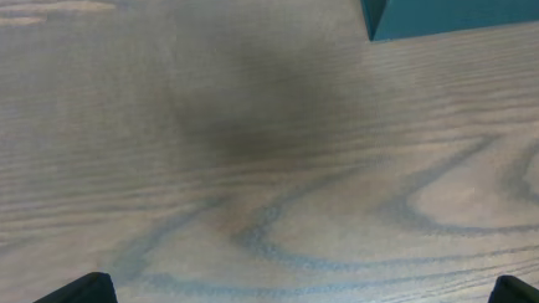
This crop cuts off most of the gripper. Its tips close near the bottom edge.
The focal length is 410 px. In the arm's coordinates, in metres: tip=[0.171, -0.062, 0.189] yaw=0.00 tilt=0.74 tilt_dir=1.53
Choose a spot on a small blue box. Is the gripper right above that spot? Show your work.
Small blue box: at (421, 4)
Spot straight below the gripper: (287, 279)
Error right in the image ≈ 0.094 m
Error up in the image ≈ 0.192 m
Image right, in the arm's axes = (cos(yaw), sin(yaw)) = (cos(0.00), sin(0.00)) = (1.000, 0.000)
Image up, in the arm's axes = (-sin(yaw), cos(yaw)) = (0.000, 1.000)
Move = error right · image right + error up · image up = 0.094 · (1.000, 0.000) + 0.192 · (0.000, 1.000) = (0.094, 0.192) m
Target = tip + move = (0.171, -0.062) + (0.094, 0.192) = (0.265, 0.130) m
Length of the move = √(0.094² + 0.192²) = 0.214 m
Lined up (within 0.02 m)? 0.214 ≥ 0.02, so no
